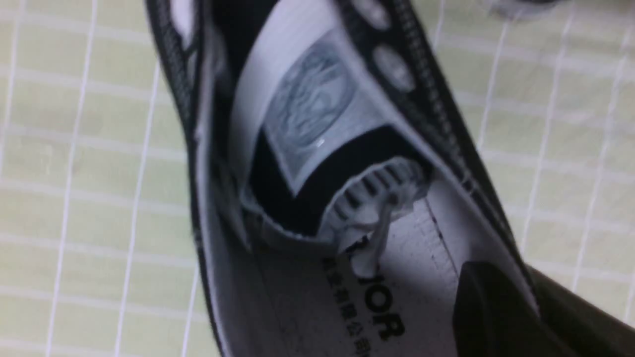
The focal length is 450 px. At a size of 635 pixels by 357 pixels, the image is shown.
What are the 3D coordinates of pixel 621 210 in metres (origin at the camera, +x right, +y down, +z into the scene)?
(0.233, 0.020, 0.347)

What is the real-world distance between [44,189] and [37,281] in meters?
0.066

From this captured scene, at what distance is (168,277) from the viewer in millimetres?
328

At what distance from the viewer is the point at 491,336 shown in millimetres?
87

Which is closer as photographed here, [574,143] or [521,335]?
[521,335]

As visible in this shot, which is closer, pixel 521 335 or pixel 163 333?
pixel 521 335

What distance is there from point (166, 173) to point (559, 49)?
0.304 meters

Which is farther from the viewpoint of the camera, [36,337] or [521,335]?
[36,337]

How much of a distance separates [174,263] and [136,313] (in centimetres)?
4.6

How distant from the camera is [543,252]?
0.345 metres

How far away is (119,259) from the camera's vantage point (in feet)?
1.067

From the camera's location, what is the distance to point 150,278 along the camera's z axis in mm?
327

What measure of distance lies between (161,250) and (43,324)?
99mm

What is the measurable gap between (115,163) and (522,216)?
302 millimetres

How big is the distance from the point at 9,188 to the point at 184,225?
0.124 m

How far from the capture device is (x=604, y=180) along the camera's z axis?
0.345 metres

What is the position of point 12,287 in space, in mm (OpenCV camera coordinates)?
(-220, 74, 321)

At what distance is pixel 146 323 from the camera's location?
0.329 m

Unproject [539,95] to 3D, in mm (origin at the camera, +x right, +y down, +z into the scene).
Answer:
(165, -66, 337)

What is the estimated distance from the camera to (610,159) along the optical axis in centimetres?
34.4

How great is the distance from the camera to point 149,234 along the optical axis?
1.068 ft
